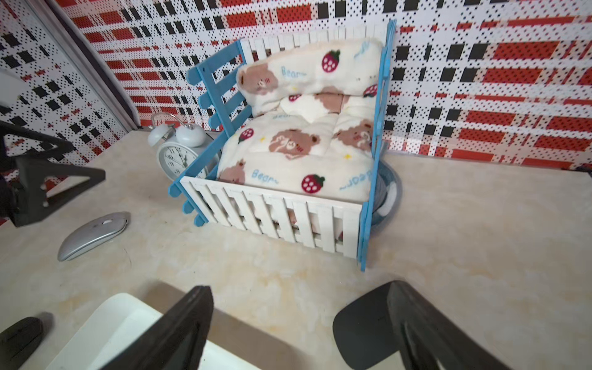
Judging from the image, how far is the spot at (x=142, y=276) from the spot at (x=249, y=281) (centimetres)?
About 18.4 cm.
What distance separates the spot at (x=69, y=58) from the spot at (x=283, y=129) (centimetres)?
About 68.1 cm.
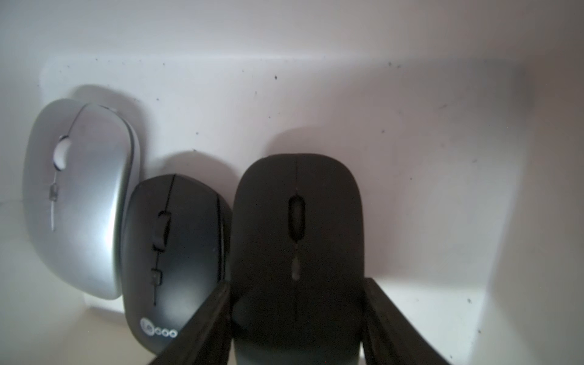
Judging from the image, how far is the spot at (x=250, y=248) from the spot at (x=129, y=347) (centimetres)?
About 12.9 cm.
What distance separates the spot at (x=405, y=82) from the spot at (x=266, y=311) (centimetres)?
About 10.8 cm.
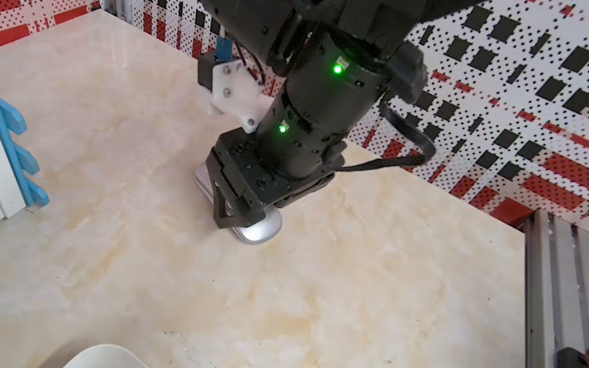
Judging from the image, how far is the spot at (x=344, y=54) from the spot at (x=94, y=137) (centimetres)?
About 30.8 cm.
What distance separates the spot at (x=448, y=265) from the spot at (x=274, y=229) (centimetres)?
About 20.3 cm.
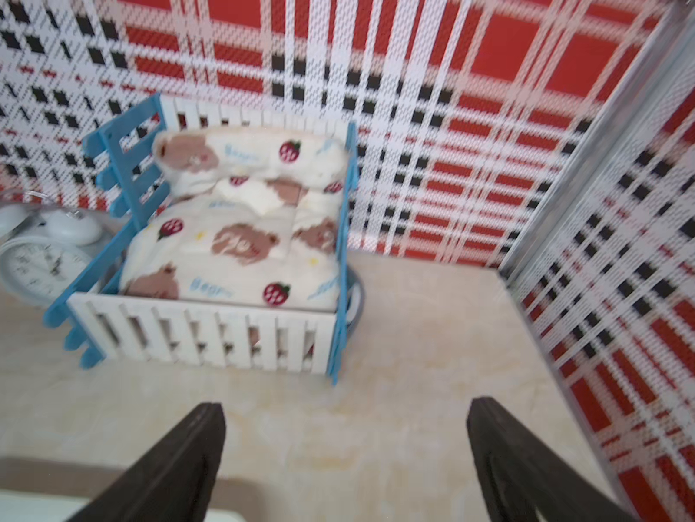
Judging from the image, how far is the spot at (x=390, y=190) from the spot at (x=354, y=309) (centimetres)?
About 21.9 cm.
What distance separates the spot at (x=677, y=69) from the spot at (x=339, y=465) (centimetres)?
About 62.5 cm.
